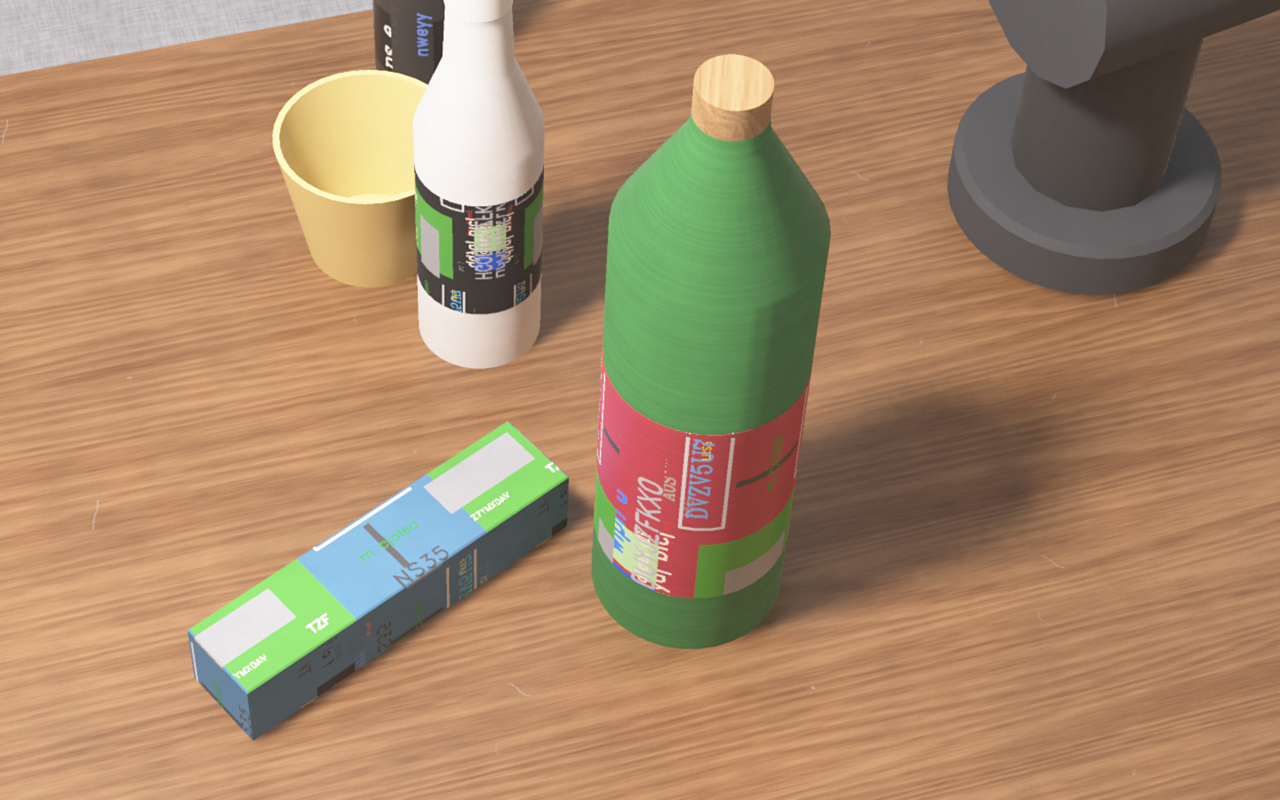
The estimated depth of the bottle at (706, 368) from the camera is 1072 millimeters.
From the lens, the box at (378, 579) is about 1193 millimeters away.
The estimated depth of the point at (791, 307) from the camera is 1059 millimeters.
Between the box at (378, 579) and the cup at (354, 160), the distance is 271 millimeters.
By my estimate, the cup at (354, 160) is 1373 millimeters from the camera.
The point at (68, 603) sits 1225 millimeters from the camera.
